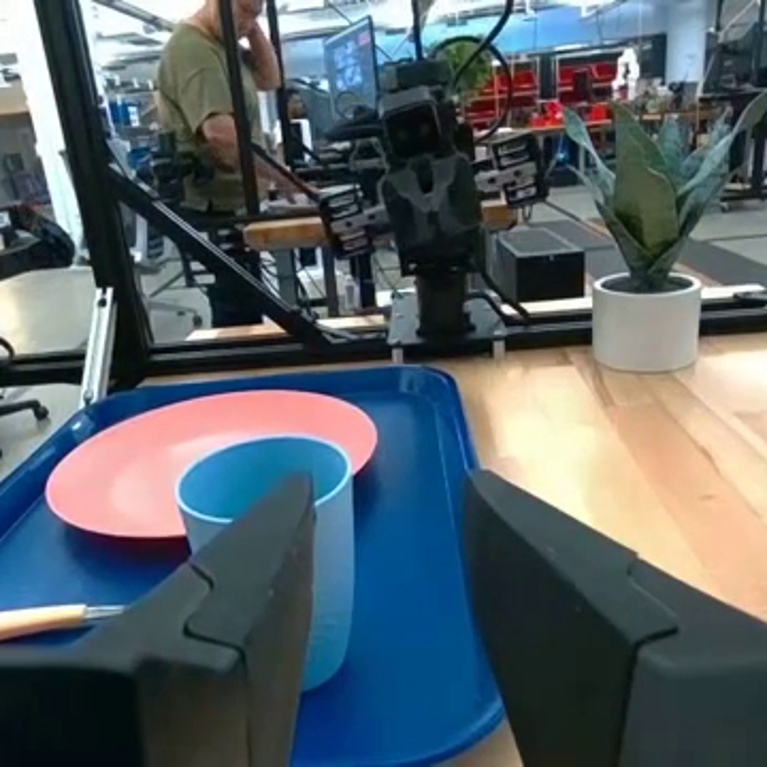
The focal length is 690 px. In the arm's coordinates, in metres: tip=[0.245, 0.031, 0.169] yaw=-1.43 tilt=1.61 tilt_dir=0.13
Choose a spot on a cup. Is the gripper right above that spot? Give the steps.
Cup: pixel (235, 476)
Going straight down, the gripper lands: below the picture
Error right in the picture ≈ -0.073 m
Error up in the picture ≈ 0.211 m
Picture right, in the arm's axes = (cos(yaw), sin(yaw)) = (cos(-1.43), sin(-1.43)) = (0.140, -0.990)
Picture up, in the arm's axes = (-sin(yaw), cos(yaw)) = (0.990, 0.140)
Move = error right × picture right + error up × picture up = -0.073 × (0.140, -0.990) + 0.211 × (0.990, 0.140) = (0.199, 0.102) m
Goal = tip + move = (0.245, 0.031) + (0.199, 0.102) = (0.444, 0.133) m
Length of the move = √(0.199² + 0.102²) = 0.224 m
Lined up (within 0.02 m)? 0.224 ≥ 0.02, so no
